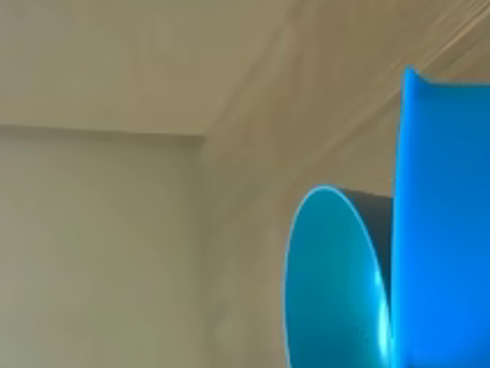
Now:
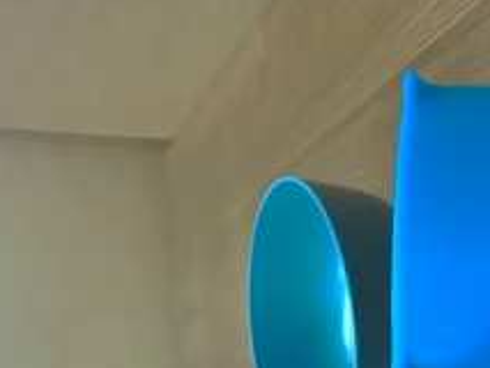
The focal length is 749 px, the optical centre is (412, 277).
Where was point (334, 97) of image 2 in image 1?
[366, 91]
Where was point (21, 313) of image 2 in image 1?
[60, 309]
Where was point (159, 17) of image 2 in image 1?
[193, 14]
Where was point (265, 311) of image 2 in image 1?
[300, 305]
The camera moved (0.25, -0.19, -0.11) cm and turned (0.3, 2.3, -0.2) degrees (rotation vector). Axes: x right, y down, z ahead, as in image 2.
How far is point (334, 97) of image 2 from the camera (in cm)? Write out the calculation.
In image 1: (366, 91)
Lens distortion: small
Without the rotation = (366, 91) rotated by (-0.3, -2.3, 0.2) degrees = (336, 94)
Shift in y = 94 − 97 = -3 px, too small to triangulate
Depth by eye ≈ 60.5 cm
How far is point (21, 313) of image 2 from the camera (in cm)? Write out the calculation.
In image 1: (60, 309)
Lens distortion: small
Without the rotation = (60, 309) rotated by (-0.3, -2.3, 0.2) degrees = (22, 312)
Shift in x = 22 − 21 = 1 px, too small to triangulate
Depth by eye ≈ 107.7 cm
